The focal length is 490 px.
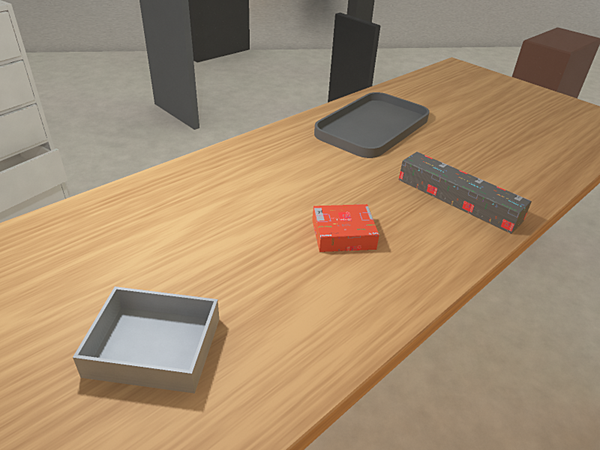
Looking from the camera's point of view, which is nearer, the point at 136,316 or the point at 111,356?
the point at 111,356

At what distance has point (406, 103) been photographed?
3.468 feet

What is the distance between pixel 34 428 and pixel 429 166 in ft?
2.11

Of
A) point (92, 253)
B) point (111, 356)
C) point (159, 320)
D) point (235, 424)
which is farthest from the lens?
point (92, 253)

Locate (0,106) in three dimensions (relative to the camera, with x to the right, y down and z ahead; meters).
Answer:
(-0.978, -0.385, 1.595)

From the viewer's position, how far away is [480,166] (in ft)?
2.92

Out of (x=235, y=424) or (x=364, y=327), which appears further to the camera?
(x=364, y=327)

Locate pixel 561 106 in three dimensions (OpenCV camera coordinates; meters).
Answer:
(0.600, -0.273, 1.122)

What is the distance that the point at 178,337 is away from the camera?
553 millimetres

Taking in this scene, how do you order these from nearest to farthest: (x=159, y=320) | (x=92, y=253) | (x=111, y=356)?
(x=111, y=356), (x=159, y=320), (x=92, y=253)

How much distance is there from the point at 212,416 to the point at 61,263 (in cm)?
31.1

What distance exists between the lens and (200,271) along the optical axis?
2.108 feet

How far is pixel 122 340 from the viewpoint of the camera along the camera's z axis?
545mm

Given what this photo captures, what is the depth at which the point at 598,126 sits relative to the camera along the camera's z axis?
1046 mm

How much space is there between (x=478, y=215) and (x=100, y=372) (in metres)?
0.57

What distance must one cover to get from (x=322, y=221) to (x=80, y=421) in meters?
0.38

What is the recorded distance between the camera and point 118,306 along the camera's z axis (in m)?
0.57

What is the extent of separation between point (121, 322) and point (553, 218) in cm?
66.3

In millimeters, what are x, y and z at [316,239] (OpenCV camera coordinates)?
(24, 21, 700)

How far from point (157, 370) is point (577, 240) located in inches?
76.62

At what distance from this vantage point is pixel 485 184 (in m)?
0.77

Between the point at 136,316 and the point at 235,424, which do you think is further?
the point at 136,316

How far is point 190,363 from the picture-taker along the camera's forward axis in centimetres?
52.6
